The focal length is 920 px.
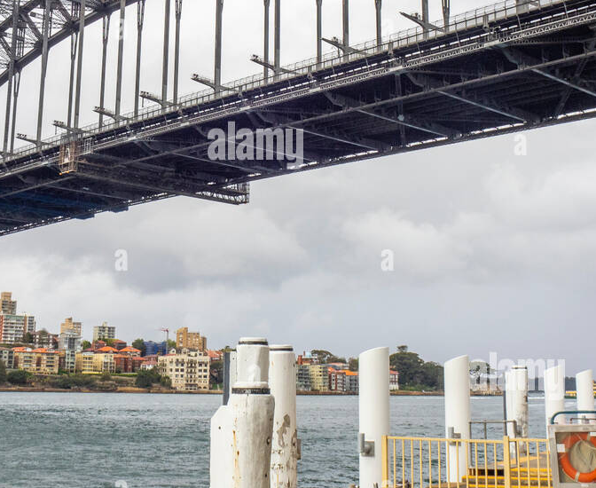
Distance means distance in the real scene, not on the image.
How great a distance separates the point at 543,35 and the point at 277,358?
22389mm

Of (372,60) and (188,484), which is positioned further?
(372,60)

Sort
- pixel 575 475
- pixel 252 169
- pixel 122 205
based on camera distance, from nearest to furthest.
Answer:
pixel 575 475
pixel 252 169
pixel 122 205

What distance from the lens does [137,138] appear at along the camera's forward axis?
153 feet

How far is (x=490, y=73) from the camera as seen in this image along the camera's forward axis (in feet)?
113

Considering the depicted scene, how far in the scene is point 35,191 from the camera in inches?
2267

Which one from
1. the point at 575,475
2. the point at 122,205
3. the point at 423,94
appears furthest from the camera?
the point at 122,205

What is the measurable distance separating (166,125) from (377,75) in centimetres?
1420

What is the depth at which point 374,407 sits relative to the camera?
1347 centimetres

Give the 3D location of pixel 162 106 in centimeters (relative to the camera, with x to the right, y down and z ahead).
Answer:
(-691, -706, 4622)

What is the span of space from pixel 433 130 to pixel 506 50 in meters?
8.53

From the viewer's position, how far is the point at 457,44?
33.4 metres

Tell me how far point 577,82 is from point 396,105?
836cm

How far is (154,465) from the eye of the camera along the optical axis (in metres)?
33.8

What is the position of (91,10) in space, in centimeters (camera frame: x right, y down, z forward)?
(-1474, -1671, 6403)

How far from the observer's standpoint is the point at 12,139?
63.1 metres

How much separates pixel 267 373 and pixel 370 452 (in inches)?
190

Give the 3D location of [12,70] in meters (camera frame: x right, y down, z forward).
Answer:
(-21.83, -13.27, 68.55)

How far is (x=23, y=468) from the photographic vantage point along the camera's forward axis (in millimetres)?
31880

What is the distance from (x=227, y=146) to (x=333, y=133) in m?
5.57

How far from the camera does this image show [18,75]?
7171 centimetres

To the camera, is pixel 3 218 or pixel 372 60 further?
pixel 3 218

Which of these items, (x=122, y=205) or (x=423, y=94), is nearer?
(x=423, y=94)
